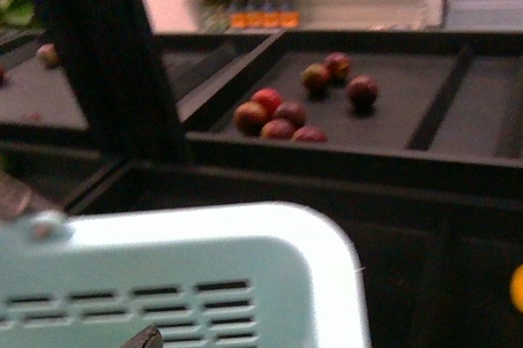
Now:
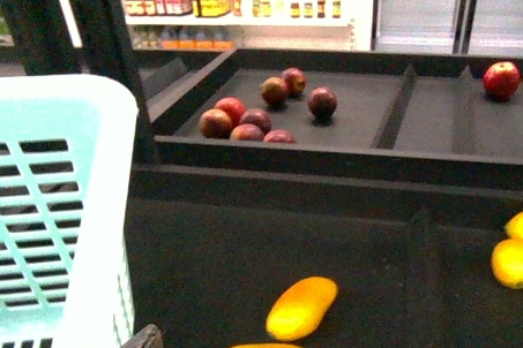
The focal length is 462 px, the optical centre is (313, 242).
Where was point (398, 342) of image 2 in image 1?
out of view
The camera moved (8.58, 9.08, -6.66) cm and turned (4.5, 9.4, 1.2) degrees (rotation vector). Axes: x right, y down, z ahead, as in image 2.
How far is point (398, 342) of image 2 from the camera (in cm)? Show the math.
Match in image 1: out of view, so can't triangulate
Estimated depth ≈ 59.0 cm
